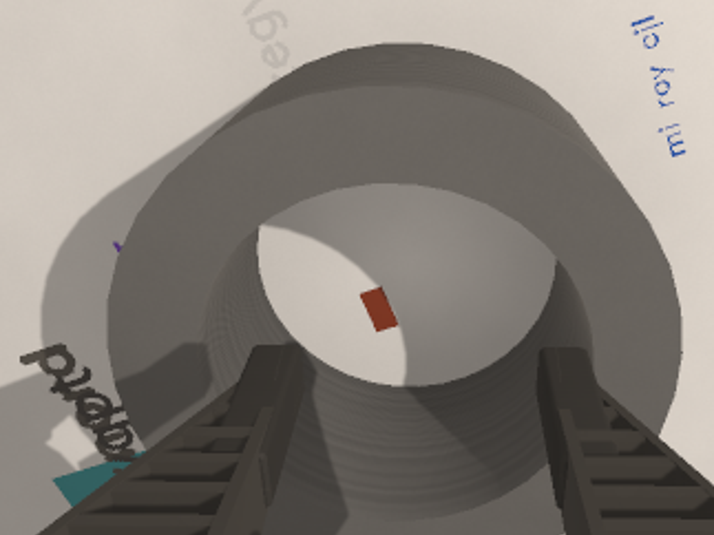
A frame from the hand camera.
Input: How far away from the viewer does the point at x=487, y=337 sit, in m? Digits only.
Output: 0.187
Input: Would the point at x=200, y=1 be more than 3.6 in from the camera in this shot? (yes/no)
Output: Yes.
